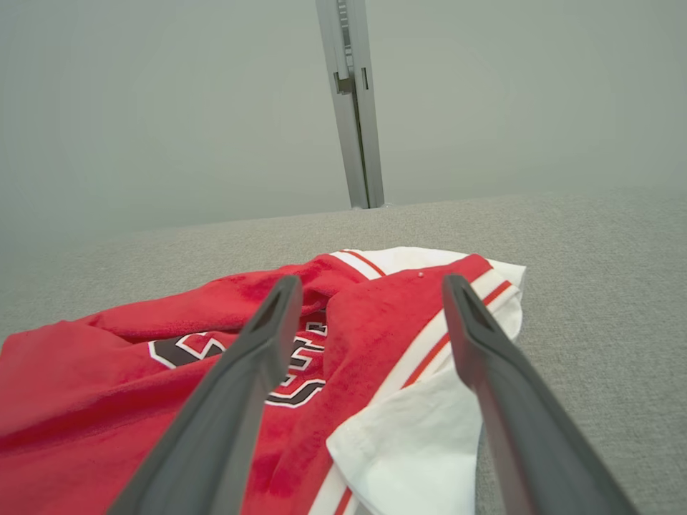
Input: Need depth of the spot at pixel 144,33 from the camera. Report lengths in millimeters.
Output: 624 mm
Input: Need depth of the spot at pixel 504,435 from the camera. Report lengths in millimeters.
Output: 64 mm
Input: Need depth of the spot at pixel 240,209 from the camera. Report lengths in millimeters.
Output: 794 mm
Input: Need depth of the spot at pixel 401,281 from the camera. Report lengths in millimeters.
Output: 196 mm
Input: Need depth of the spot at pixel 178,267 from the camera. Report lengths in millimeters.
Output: 377 mm
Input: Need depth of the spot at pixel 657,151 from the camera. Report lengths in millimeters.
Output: 613 mm
